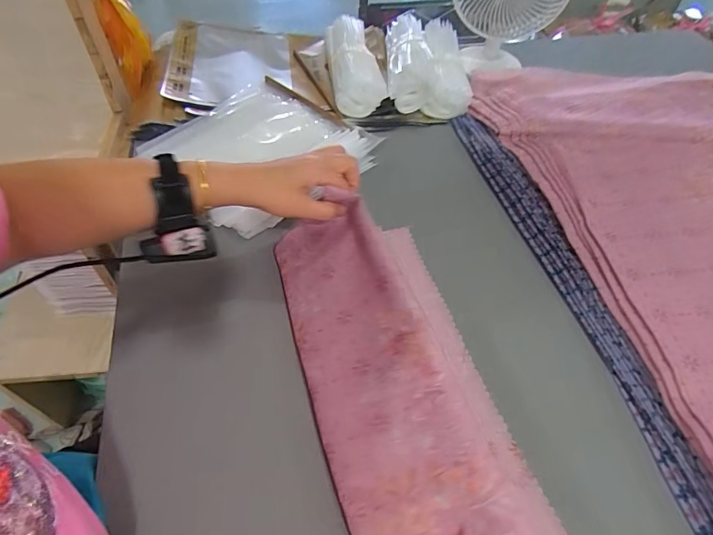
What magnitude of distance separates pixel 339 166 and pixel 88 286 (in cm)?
62.5

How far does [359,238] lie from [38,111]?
1.977ft

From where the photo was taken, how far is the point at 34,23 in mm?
566

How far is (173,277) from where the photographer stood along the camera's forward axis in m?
0.507

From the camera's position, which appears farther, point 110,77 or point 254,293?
point 110,77

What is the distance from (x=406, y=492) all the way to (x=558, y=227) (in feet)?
1.253

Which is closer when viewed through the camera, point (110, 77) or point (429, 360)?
point (429, 360)

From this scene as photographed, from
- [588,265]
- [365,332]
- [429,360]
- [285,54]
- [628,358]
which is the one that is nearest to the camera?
[429,360]

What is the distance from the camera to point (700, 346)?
43.8 centimetres

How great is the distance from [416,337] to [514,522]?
14.7cm

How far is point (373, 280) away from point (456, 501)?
19.6 cm

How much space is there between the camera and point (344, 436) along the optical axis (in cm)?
37.1

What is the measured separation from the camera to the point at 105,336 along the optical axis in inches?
33.47

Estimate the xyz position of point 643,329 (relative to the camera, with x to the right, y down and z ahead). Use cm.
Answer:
(29.4, 6.4, 44.5)

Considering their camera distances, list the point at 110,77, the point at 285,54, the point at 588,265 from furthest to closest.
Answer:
the point at 285,54
the point at 110,77
the point at 588,265

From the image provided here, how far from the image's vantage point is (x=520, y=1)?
67.7 centimetres

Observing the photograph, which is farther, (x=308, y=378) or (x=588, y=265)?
(x=588, y=265)

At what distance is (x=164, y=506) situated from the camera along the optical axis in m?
0.381

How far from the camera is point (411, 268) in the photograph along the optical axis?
52.7cm

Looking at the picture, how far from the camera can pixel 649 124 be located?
2.167 ft

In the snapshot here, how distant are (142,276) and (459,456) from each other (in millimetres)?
396

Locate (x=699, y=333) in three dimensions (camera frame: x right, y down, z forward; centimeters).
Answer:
(35.1, 6.9, 44.7)

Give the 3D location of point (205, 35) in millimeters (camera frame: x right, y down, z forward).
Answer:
(-278, -423, 783)
